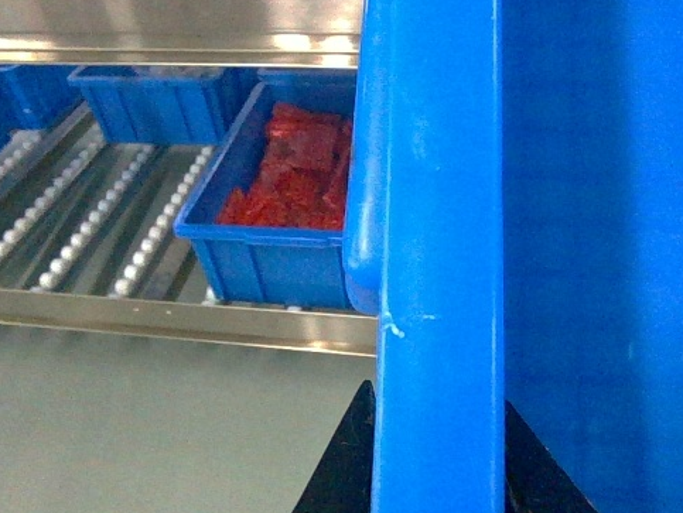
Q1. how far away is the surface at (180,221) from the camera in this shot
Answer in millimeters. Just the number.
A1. 901

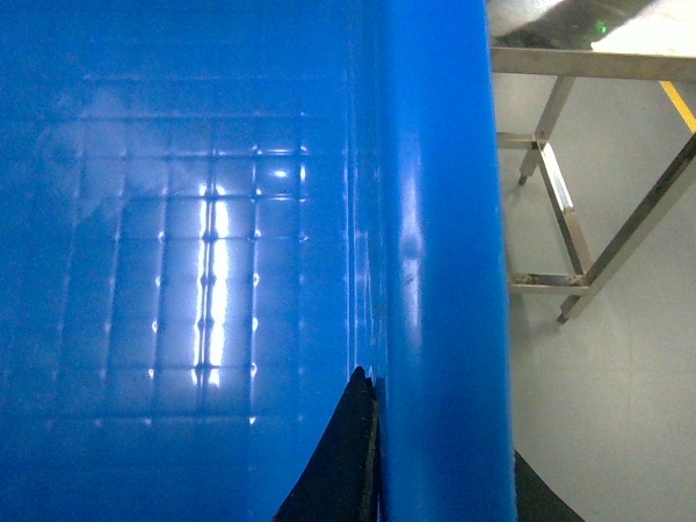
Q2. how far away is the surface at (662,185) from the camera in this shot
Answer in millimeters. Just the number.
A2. 869

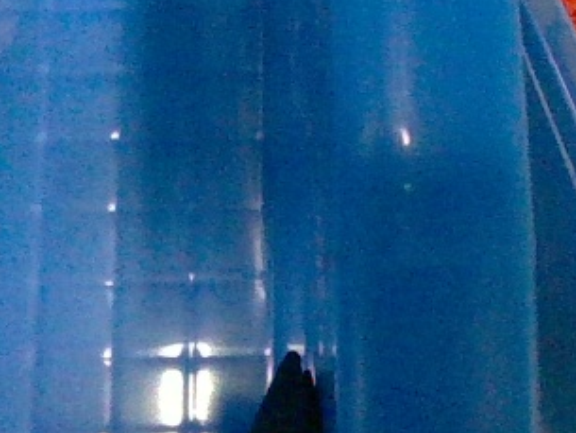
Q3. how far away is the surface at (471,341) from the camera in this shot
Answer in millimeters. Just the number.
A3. 62

